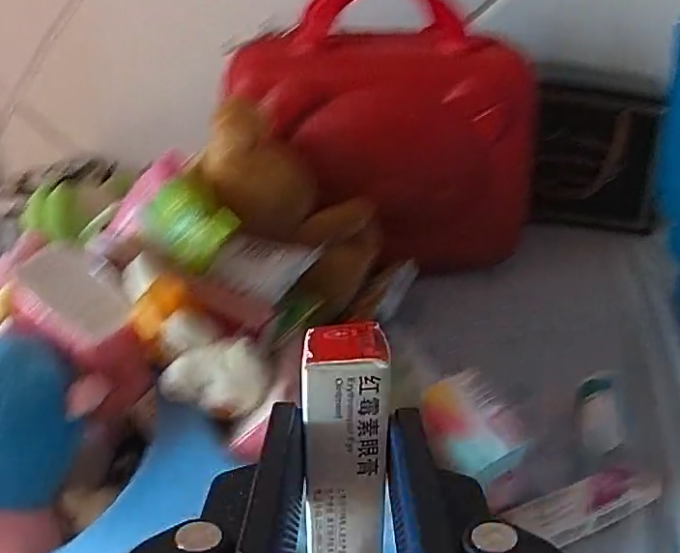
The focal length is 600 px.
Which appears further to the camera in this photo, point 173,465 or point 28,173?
point 28,173

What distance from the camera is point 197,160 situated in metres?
0.432

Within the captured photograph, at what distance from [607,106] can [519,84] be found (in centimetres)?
17.3

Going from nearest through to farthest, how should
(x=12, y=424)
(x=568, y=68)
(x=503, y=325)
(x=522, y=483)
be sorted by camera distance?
(x=12, y=424) < (x=522, y=483) < (x=503, y=325) < (x=568, y=68)

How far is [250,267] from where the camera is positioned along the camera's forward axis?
39.5 cm

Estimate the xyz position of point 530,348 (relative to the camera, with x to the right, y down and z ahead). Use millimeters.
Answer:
(166, 63, 498)

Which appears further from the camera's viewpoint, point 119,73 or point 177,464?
point 119,73

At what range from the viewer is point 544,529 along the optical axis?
0.342m

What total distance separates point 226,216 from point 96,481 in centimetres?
19.3

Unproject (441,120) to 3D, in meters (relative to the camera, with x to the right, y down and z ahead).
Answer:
(0.085, -0.130, 0.479)

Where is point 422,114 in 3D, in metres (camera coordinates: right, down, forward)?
(0.068, -0.134, 0.477)

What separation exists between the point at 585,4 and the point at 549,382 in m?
0.492

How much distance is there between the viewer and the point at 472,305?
550 mm

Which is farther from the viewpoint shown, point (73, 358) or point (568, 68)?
point (568, 68)

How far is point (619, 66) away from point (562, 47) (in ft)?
0.280

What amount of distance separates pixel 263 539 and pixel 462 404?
292mm

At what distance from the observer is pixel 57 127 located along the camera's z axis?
806 mm

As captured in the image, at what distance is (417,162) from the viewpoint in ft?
1.621

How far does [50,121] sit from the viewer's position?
31.54 inches

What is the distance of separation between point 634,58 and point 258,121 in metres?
0.543

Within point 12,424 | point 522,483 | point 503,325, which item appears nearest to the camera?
point 12,424

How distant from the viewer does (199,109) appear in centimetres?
78.1

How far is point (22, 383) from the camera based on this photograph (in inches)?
11.24
